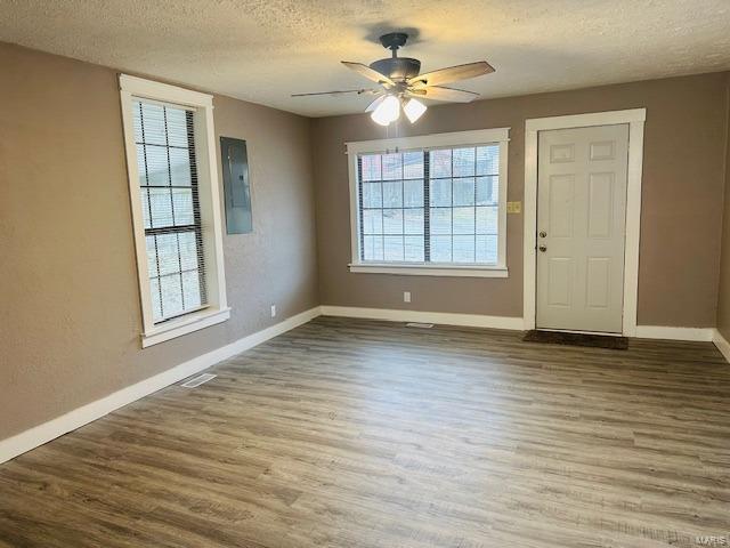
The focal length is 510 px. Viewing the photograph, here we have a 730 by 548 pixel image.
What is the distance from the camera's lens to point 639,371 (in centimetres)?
405

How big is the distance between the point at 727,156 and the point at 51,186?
5261 mm

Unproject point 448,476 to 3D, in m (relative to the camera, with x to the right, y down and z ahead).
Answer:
(0.43, 1.05, 2.64)

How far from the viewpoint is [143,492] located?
2584 millimetres

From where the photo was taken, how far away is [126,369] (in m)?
3.77

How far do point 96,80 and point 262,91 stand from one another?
1.42 m

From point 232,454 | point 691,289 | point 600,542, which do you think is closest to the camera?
point 600,542

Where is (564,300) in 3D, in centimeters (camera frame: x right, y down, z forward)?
(203, 27, 521)

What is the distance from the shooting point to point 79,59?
132 inches

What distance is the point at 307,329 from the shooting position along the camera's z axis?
572cm

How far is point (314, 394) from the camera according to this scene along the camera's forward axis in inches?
150

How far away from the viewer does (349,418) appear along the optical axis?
3.38 m

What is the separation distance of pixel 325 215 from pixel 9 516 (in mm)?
4390

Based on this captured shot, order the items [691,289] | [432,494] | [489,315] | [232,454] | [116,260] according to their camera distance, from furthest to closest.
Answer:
1. [489,315]
2. [691,289]
3. [116,260]
4. [232,454]
5. [432,494]

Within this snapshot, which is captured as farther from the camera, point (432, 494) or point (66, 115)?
point (66, 115)

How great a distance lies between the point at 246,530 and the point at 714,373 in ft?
11.9

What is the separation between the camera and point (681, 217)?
4.66 metres

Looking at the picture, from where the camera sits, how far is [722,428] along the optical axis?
304 centimetres

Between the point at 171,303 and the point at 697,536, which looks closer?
the point at 697,536

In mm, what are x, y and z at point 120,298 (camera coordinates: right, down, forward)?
(-1775, 178, 3707)

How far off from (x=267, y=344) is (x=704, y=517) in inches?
152

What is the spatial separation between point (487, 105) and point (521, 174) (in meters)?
0.78

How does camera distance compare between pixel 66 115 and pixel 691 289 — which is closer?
pixel 66 115
